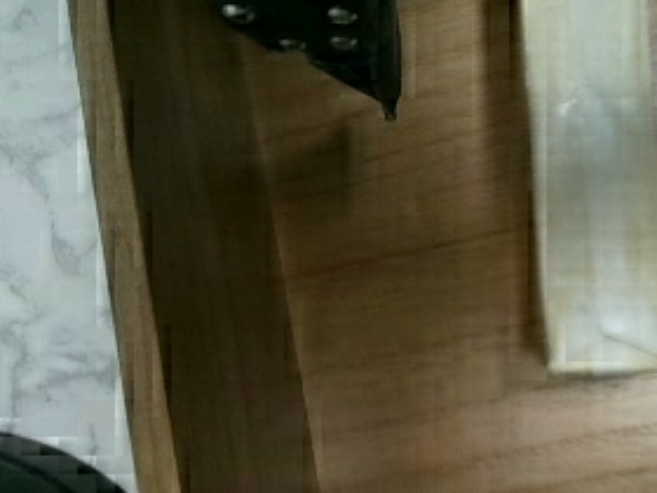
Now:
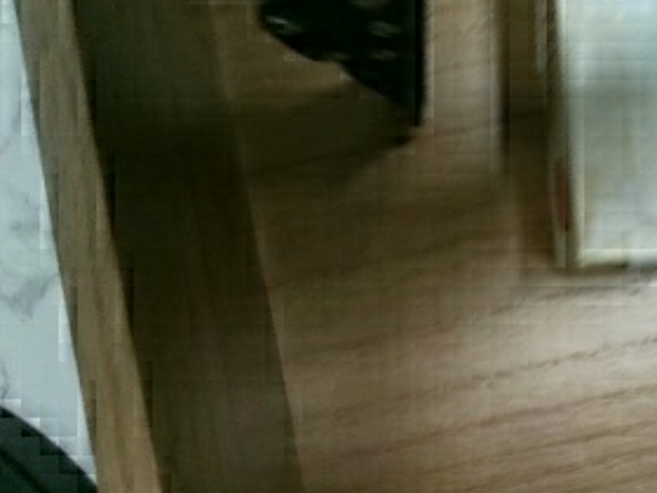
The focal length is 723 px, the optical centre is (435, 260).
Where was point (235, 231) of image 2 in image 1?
[270, 334]
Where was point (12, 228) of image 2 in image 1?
[100, 314]
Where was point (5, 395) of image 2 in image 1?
[94, 453]
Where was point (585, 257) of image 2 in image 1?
[554, 367]
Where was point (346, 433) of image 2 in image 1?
out of view
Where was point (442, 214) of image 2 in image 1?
[447, 314]
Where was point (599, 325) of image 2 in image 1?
[585, 415]
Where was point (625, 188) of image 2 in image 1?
[590, 311]
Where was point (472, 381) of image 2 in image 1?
[472, 461]
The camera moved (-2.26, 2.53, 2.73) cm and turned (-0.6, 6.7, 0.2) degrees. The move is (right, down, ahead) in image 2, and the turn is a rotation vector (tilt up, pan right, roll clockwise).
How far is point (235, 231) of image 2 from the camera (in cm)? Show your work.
Match in image 1: (270, 334)
Lens distortion: small
With the camera's turn undone = (270, 334) rotated by (0.6, -6.7, -0.2) degrees = (179, 330)
Parallax in y = 330 − 231 = 99 px
Pixels from centre = 330 − 260 = 70 px
Depth = (focal length × move down − pixels from centre × move ahead) ÷ parallax = (723 × 2.53 − 70 × 2.73) ÷ 99 = (1829.19 − 191.1) ÷ 99 = 1638.09 ÷ 99 = 16.5 cm
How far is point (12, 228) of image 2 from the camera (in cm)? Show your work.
Match in image 1: (100, 314)
Lens distortion: small
With the camera's turn undone = (100, 314) rotated by (0.6, -6.7, -0.2) degrees = (-9, 311)
Parallax in y = 311 − 228 = 83 px
Pixels from centre = 311 − 260 = 51 px
Depth = (focal length × move down − pixels from centre × move ahead) ÷ parallax = (723 × 2.53 − 51 × 2.73) ÷ 83 = (1829.19 − 139.23) ÷ 83 = 1689.96 ÷ 83 = 20.4 cm
